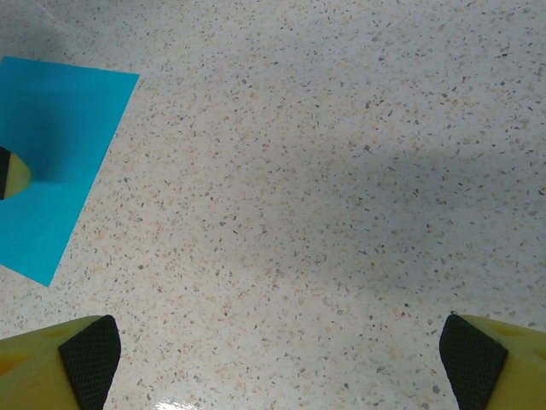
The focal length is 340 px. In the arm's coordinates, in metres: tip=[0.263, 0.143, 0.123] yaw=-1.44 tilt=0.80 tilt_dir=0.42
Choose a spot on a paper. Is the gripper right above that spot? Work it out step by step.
Paper: pixel (61, 111)
Spot straight below the gripper: (332, 321)
Offset right in the picture ≈ -0.246 m
Offset up in the picture ≈ 0.188 m
Picture right, in the arm's axes = (cos(yaw), sin(yaw)) = (cos(-1.44), sin(-1.44)) = (0.130, -0.991)
Picture up, in the arm's axes = (-sin(yaw), cos(yaw)) = (0.991, 0.130)
Move = offset right × picture right + offset up × picture up = -0.246 × (0.130, -0.991) + 0.188 × (0.991, 0.130) = (0.154, 0.268) m
New position = tip + move = (0.263, 0.143) + (0.154, 0.268) = (0.417, 0.411) m
Length of the move = √(0.154² + 0.268²) = 0.309 m
Lined up (within 0.02 m)? 0.309 ≥ 0.02, so no
